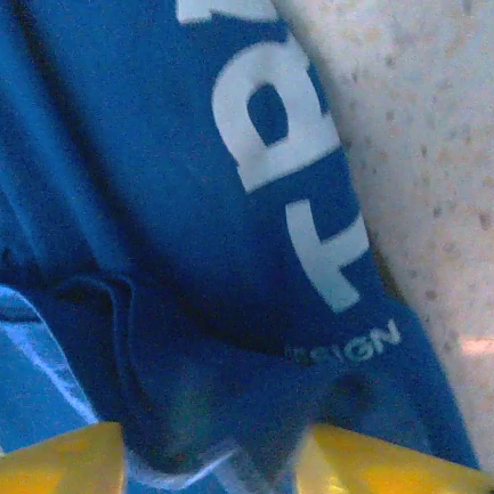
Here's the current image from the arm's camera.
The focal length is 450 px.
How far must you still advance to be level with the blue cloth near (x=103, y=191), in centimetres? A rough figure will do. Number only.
5
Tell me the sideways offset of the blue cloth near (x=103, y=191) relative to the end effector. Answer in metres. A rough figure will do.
left 0.03
